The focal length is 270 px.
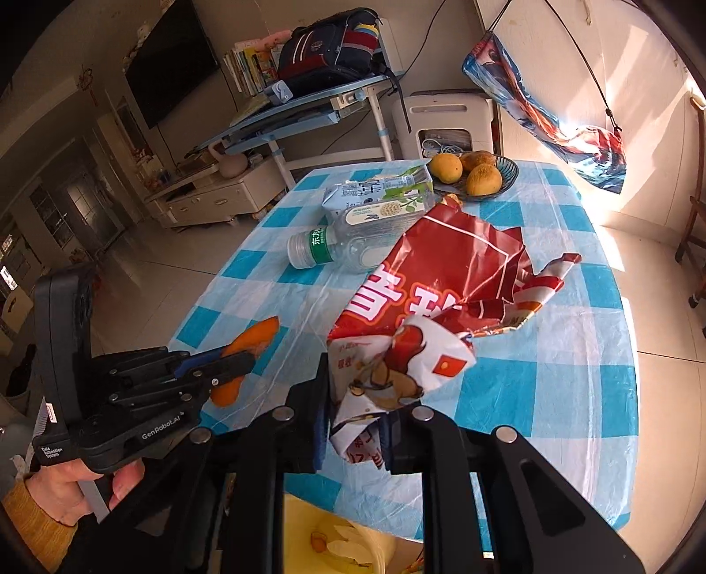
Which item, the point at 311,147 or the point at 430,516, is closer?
the point at 430,516

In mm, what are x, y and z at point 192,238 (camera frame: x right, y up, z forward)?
(-1191, 427, 1733)

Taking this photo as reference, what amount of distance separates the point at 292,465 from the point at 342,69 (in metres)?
0.875

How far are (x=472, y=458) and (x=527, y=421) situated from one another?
0.112 m

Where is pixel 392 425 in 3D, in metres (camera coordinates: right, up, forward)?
(0.012, -0.040, 0.076)

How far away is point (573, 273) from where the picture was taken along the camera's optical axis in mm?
193

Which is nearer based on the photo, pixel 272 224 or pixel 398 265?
pixel 398 265

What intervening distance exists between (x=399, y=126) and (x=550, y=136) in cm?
53.3

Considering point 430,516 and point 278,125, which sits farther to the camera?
point 278,125

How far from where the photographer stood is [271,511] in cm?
4.2

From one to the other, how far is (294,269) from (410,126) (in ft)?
2.590

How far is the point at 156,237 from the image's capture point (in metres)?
2.214

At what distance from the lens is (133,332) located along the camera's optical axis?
1215 millimetres

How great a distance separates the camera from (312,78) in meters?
0.618

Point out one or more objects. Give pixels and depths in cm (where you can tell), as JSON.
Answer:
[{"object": "orange peel", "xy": [259, 338], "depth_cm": 19.8}, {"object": "crumpled red snack bag", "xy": [441, 291]}]

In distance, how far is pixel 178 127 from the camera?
1.553 m

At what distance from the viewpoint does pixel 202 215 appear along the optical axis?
162.5 cm

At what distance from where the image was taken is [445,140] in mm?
840
